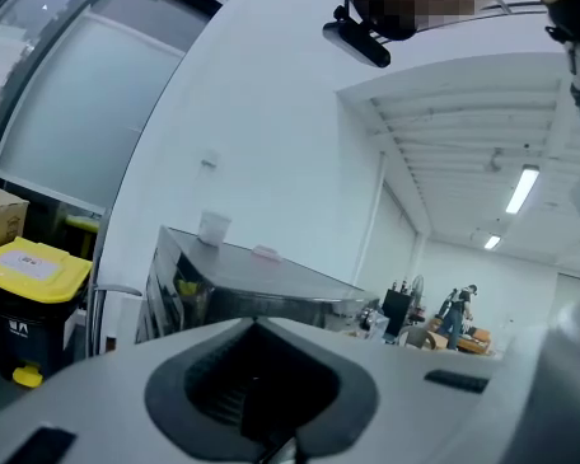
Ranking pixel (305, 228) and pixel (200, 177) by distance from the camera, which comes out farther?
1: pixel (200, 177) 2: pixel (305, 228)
2
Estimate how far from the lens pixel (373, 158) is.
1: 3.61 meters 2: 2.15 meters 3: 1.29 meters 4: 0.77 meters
2
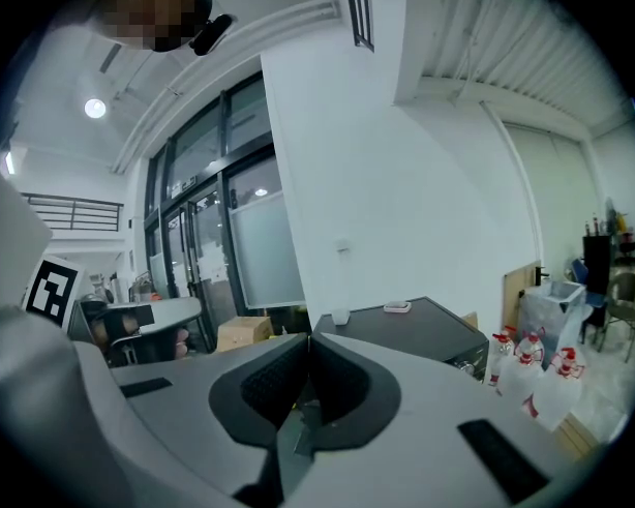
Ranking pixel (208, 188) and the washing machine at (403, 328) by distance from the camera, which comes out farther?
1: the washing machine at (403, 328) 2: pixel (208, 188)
2
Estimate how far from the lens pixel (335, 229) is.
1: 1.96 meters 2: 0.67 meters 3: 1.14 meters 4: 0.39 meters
3
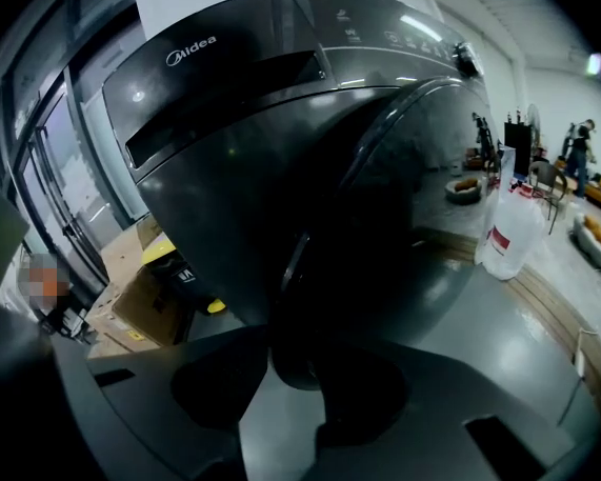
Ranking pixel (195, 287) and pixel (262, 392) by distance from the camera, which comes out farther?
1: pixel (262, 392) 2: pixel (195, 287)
2
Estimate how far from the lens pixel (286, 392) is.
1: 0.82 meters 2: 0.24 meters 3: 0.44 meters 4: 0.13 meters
3
